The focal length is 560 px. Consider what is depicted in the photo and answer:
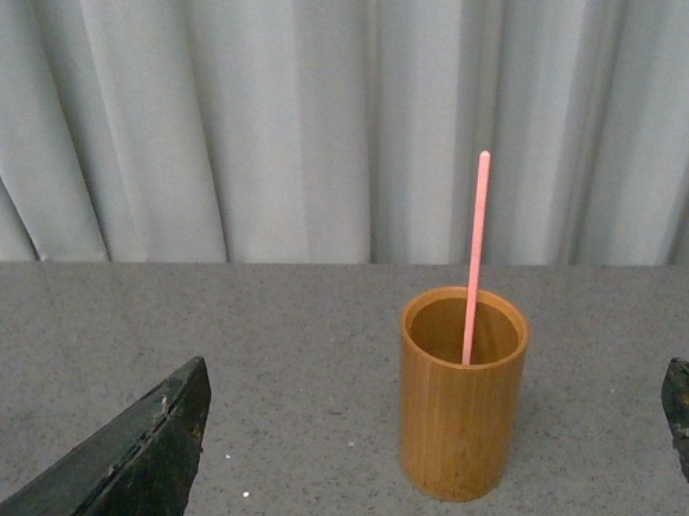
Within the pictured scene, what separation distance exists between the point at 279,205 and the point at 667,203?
17.23 inches

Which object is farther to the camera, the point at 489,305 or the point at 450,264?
the point at 450,264

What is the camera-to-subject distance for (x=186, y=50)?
1.818 ft

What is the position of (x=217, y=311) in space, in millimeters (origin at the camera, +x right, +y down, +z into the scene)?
(-133, 56, 591)

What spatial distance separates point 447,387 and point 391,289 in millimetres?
285

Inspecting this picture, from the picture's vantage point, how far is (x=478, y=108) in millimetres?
588

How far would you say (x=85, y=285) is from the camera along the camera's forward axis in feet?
2.109

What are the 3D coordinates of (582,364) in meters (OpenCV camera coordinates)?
(0.220, 0.098, 0.499)

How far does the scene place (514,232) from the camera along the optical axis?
65.6 centimetres

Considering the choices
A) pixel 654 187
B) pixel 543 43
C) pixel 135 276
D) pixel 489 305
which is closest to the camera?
pixel 489 305

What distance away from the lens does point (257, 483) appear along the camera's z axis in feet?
1.353

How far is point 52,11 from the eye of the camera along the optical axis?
55.6 cm

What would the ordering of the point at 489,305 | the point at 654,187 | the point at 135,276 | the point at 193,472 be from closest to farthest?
the point at 193,472, the point at 489,305, the point at 654,187, the point at 135,276

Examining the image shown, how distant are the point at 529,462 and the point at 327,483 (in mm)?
154

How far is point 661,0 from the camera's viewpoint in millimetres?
515

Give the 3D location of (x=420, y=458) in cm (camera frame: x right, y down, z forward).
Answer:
(5.2, 13.8, 37.9)

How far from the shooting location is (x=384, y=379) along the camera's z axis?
49.4 centimetres

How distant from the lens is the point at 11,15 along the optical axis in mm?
536

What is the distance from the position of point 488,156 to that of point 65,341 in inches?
17.49

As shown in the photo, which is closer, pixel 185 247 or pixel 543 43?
pixel 543 43

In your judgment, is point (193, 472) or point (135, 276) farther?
point (135, 276)

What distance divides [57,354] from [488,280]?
44.8 centimetres

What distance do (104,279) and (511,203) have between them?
1.579ft
